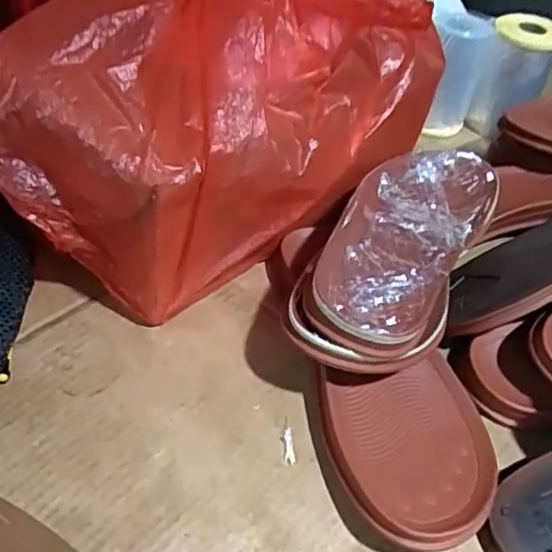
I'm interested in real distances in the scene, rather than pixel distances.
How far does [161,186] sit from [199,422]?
0.14 meters

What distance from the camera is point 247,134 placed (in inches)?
13.76

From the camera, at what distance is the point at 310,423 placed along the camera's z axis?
365 millimetres

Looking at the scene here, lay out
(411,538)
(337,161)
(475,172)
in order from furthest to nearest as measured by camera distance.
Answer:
1. (475,172)
2. (337,161)
3. (411,538)

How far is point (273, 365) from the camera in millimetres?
389

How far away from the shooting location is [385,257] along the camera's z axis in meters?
0.39

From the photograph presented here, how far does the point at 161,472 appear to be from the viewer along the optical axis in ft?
1.06

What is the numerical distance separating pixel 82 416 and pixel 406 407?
0.20 m

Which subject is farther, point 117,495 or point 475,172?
point 475,172

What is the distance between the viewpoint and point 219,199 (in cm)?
36.5

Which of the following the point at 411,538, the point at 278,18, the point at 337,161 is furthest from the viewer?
the point at 337,161

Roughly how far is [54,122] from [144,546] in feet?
0.81

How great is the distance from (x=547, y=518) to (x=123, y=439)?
23.9 centimetres

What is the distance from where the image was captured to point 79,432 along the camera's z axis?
13.12 inches

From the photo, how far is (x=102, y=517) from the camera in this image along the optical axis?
30.1 centimetres

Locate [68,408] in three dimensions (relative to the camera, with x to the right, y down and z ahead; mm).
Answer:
(-128, 82, 343)

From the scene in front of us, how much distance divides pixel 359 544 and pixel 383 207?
0.780 feet

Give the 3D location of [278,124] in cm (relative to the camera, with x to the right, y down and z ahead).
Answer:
(0.1, -10.3, 40.3)

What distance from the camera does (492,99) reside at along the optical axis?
0.65m

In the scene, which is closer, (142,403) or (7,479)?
(7,479)

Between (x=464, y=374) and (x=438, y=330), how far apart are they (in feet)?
0.16

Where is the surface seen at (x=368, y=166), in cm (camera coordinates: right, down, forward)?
(7.5, -9.0, 49.2)

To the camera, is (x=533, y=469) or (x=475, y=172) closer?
(x=533, y=469)
